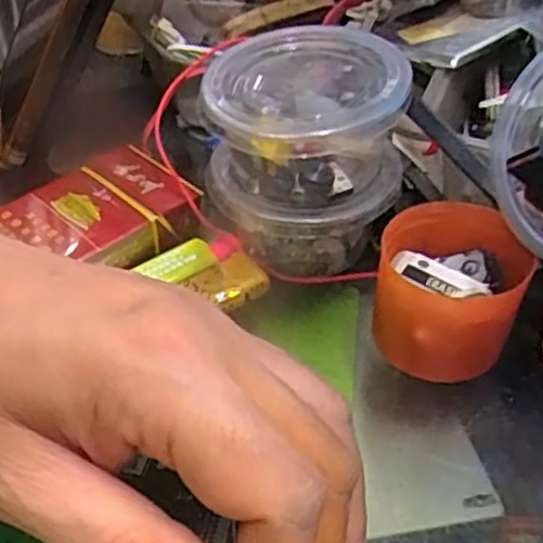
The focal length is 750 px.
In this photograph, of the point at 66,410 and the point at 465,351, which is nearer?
the point at 66,410

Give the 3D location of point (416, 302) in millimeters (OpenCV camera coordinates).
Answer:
(49, 11, 263)

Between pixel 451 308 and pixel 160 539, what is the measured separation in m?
0.136

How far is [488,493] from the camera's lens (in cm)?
28.9

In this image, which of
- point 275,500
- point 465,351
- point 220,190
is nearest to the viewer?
point 275,500

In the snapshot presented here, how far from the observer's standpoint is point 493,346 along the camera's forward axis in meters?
0.274

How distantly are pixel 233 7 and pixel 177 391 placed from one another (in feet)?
0.865

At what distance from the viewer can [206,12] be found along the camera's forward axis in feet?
1.241

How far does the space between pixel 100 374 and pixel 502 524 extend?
0.722 feet

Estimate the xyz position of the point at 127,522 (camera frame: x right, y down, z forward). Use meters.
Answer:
(-0.033, 0.058, 0.166)

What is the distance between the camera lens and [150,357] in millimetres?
163

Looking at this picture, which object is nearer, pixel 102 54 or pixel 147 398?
pixel 147 398

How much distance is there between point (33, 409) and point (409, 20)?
0.979ft

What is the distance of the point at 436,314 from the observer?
0.264 meters

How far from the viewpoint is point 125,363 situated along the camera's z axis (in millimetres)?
162

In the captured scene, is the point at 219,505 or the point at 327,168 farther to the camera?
the point at 327,168

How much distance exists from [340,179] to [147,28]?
0.140 meters

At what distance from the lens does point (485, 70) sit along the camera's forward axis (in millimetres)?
349

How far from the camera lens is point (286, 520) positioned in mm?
157

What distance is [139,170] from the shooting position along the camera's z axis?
1.135 ft

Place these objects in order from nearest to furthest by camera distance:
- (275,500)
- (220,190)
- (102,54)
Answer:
(275,500)
(220,190)
(102,54)

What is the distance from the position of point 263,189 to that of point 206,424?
0.162 metres

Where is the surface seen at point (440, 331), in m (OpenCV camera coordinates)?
(0.058, 0.021, 0.268)
